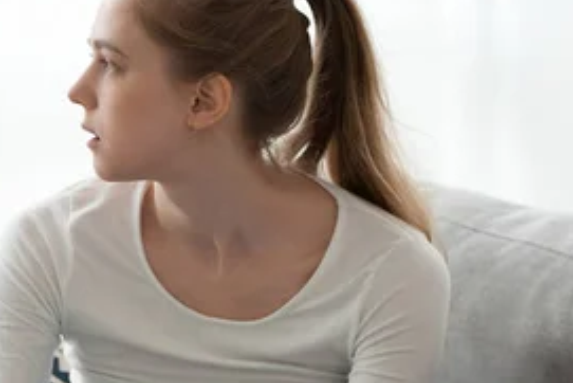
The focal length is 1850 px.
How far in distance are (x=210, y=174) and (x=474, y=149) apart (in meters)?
1.80

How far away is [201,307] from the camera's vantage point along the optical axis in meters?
2.08

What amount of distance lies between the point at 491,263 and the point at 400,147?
18 centimetres

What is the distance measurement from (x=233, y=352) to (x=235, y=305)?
0.18 ft

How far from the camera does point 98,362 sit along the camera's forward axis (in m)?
2.10

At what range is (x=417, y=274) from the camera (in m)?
2.03

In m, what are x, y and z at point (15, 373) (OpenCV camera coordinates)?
(-0.30, 0.20, 2.05)

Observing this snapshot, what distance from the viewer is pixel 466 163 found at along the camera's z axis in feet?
12.5

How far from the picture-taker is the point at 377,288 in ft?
6.62

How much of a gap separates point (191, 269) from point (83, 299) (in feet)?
0.41

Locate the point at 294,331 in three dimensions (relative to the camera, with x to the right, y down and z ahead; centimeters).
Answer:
(1, 15, 205)

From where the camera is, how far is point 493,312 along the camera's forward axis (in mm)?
2166

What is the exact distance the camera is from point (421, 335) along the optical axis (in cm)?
200

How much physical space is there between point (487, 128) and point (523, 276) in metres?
1.67

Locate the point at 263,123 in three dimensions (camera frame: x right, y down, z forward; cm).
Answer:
(-3, -8, 208)

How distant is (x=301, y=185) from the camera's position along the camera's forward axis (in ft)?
7.01

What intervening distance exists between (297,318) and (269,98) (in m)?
0.25

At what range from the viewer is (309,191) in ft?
6.98
